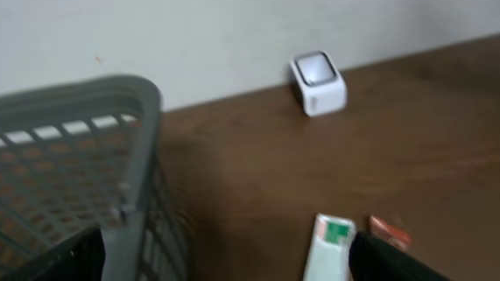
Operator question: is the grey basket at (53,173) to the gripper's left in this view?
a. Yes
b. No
a.
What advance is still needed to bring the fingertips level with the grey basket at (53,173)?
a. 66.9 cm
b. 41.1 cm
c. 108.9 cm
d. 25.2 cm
d.
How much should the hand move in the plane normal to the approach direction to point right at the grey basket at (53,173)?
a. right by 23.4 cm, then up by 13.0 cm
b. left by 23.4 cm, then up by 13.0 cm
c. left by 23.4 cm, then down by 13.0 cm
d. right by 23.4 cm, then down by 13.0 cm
c.
